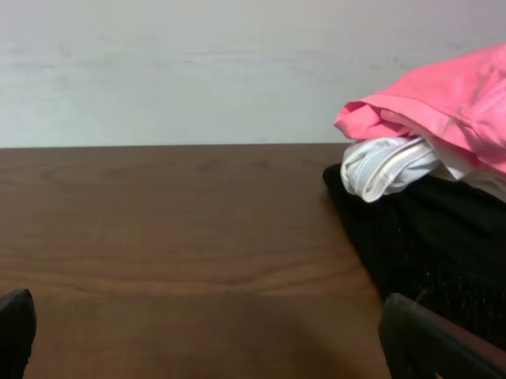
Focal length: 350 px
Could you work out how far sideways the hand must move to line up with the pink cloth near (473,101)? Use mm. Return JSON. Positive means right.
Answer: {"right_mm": 185}
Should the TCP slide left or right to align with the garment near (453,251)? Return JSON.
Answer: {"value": "right"}
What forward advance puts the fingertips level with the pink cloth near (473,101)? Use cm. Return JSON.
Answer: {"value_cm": 17.7}
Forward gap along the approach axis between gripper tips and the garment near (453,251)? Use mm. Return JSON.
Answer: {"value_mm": 155}
